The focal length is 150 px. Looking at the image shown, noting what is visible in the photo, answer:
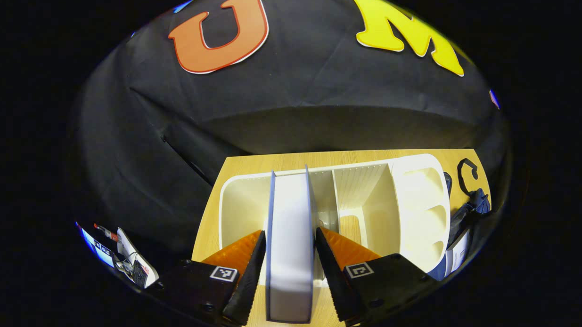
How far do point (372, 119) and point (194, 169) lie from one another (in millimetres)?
729

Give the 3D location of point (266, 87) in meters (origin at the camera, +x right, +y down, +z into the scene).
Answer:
(-0.056, -0.200, 0.302)

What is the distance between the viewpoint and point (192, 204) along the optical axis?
23.99 inches

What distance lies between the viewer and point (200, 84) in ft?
0.953

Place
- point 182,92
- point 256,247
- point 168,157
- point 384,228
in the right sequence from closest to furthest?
point 256,247
point 384,228
point 182,92
point 168,157

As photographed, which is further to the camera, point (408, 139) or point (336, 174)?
point (408, 139)

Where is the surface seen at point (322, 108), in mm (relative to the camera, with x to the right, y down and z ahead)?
(74, -149, 327)

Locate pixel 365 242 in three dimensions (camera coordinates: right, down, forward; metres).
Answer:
(0.165, 0.197, 0.255)

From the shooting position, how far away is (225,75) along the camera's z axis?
0.896ft

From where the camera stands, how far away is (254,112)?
360 mm

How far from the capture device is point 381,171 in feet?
0.629

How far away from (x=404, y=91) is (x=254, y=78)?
1.154 feet

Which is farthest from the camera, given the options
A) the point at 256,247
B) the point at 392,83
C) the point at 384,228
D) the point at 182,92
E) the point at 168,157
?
the point at 168,157

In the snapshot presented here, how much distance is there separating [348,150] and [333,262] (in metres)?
0.416

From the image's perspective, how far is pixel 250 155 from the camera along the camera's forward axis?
527 mm

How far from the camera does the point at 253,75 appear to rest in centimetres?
27.8

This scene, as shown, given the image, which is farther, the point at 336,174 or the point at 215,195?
the point at 215,195

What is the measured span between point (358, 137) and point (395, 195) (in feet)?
0.853

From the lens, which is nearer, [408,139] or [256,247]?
[256,247]

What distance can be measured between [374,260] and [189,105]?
0.531 metres

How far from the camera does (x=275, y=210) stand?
0.421 feet

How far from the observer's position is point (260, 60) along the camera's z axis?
24.6 centimetres

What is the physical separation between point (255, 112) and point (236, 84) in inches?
3.96
